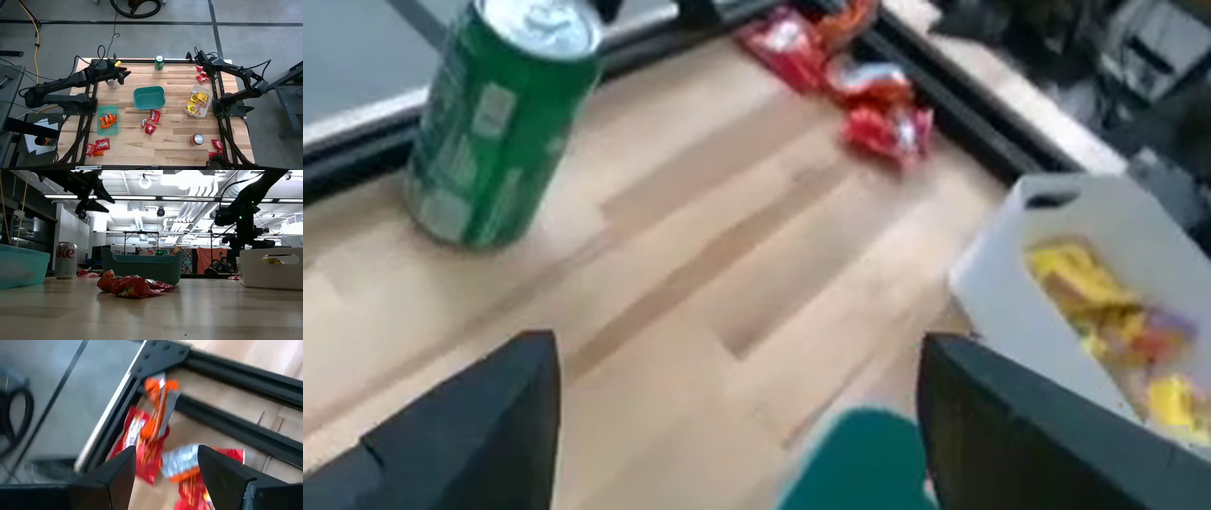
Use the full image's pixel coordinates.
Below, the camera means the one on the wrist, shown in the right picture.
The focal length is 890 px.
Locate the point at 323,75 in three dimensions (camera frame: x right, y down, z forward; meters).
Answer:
(-0.833, -0.345, 1.619)

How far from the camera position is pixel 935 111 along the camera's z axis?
713 mm

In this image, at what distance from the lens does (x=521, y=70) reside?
34.1cm

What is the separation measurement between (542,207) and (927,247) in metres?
0.27

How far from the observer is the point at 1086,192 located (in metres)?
0.61

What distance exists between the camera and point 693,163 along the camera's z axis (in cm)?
54.3

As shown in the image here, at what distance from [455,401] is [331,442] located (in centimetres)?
28.7

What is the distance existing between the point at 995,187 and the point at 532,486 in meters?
0.64

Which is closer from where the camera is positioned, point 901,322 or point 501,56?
point 501,56

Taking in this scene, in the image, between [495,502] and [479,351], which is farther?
[479,351]

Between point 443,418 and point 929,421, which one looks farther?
point 929,421

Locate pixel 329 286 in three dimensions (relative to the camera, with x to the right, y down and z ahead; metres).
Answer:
(-0.185, 0.014, 0.368)

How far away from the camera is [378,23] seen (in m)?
1.80

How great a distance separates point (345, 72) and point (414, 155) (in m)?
1.45

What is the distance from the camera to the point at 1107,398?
48.9 centimetres

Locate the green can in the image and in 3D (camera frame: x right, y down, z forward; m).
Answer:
(503, 111), at (-0.103, -0.059, 0.352)

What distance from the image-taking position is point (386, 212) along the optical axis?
407mm

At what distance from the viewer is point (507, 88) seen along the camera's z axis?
1.133 feet
